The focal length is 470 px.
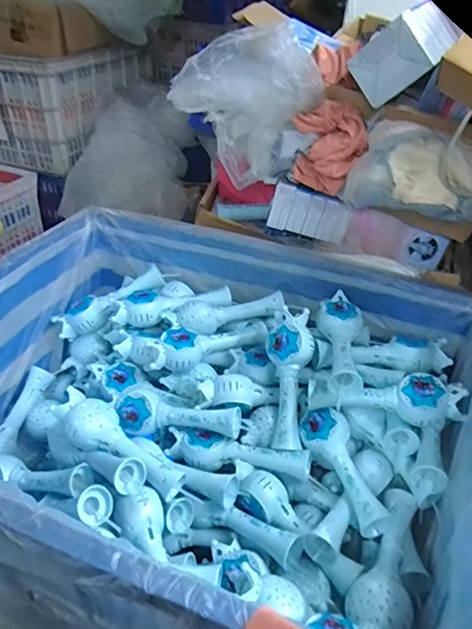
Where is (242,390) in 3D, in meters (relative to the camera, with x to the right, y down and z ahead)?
(0.011, 0.127, 0.788)

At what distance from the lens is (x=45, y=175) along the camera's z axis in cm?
180.2

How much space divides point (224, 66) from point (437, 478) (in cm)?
70.7

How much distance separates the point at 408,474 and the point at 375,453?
7.3cm

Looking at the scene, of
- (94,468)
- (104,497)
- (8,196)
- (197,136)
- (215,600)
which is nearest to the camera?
(215,600)

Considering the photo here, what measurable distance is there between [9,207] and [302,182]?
4.368 feet

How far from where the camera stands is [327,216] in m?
0.891

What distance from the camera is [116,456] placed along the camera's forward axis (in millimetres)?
724

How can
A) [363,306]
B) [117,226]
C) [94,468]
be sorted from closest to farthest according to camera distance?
1. [94,468]
2. [363,306]
3. [117,226]

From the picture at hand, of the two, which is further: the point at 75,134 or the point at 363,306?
the point at 75,134

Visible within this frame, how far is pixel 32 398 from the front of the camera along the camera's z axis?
0.879 meters

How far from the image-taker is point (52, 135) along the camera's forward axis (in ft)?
6.011

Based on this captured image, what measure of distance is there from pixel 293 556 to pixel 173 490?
0.193 metres

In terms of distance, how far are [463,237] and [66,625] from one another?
83.6 cm

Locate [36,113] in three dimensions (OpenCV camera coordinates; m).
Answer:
(-0.730, -0.736, 1.742)

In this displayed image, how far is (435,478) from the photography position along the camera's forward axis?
0.660m

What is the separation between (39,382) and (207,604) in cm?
59.9

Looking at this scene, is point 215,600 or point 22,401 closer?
point 215,600

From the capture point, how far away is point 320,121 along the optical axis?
33.03 inches

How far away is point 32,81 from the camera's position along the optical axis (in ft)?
5.610

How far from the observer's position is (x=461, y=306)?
800mm

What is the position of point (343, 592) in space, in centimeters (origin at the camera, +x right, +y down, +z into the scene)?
(14.6, 37.6, 64.2)

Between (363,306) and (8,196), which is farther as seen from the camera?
(8,196)
